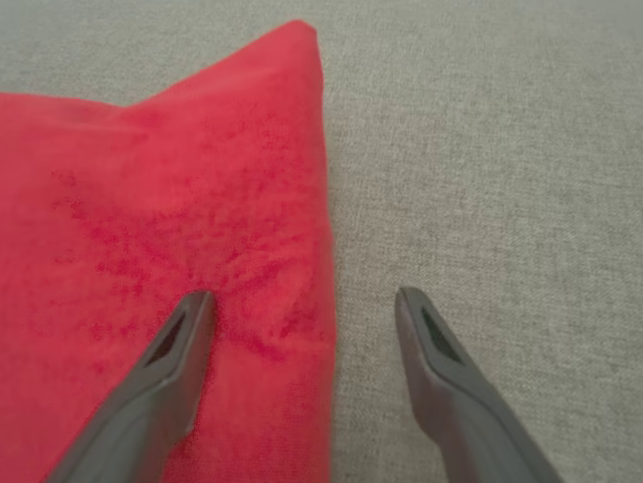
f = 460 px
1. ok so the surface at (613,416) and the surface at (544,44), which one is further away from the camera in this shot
surface at (544,44)
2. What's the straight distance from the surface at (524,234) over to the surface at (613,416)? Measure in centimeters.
5.7
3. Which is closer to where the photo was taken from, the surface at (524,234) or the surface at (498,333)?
surface at (498,333)
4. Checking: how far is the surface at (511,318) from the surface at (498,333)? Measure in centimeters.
0.6
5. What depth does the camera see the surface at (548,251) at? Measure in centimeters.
13.6
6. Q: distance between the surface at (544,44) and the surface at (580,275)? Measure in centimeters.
13.2
